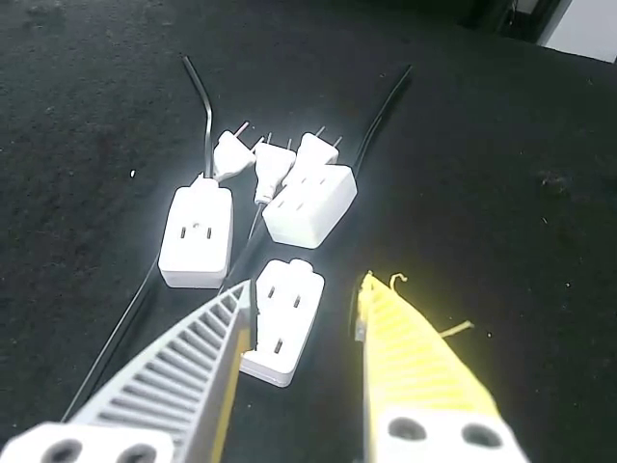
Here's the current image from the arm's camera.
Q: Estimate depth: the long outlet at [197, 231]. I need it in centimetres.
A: 20.3 centimetres
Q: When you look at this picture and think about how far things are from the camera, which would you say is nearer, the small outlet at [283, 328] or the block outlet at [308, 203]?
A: The small outlet
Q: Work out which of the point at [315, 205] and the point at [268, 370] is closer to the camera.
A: The point at [268, 370]
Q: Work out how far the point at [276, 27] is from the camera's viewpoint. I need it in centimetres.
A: 36.2 centimetres
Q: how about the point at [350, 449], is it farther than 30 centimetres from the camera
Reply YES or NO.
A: NO
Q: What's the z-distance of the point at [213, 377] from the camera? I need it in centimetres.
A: 9.4 centimetres
